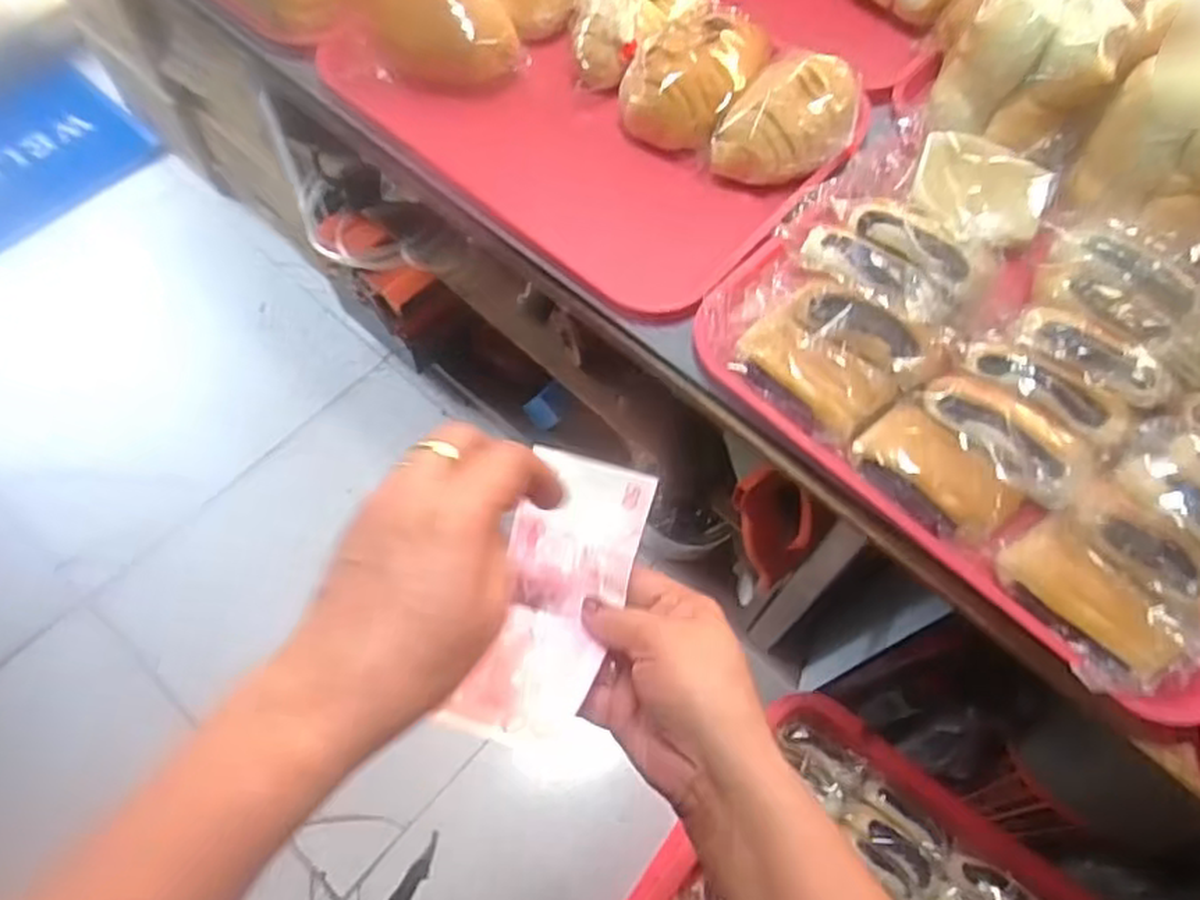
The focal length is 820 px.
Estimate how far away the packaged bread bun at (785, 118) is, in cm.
64.8
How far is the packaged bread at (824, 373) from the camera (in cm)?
57.1
